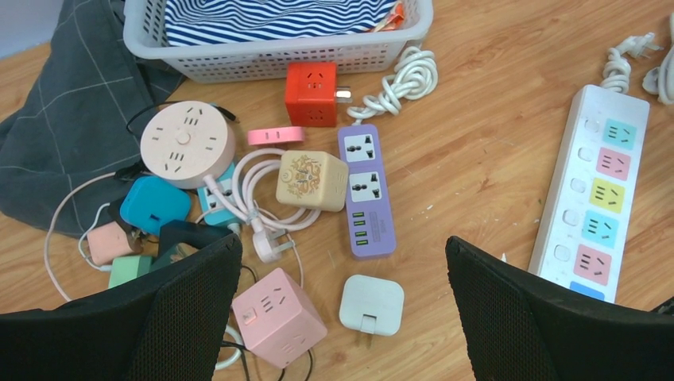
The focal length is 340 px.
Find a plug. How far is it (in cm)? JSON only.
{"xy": [315, 94], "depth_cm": 39.8}
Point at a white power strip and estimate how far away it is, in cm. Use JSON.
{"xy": [579, 248], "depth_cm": 36.0}
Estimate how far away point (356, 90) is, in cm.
46.8
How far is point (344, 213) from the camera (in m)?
0.412
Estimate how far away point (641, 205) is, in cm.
40.4
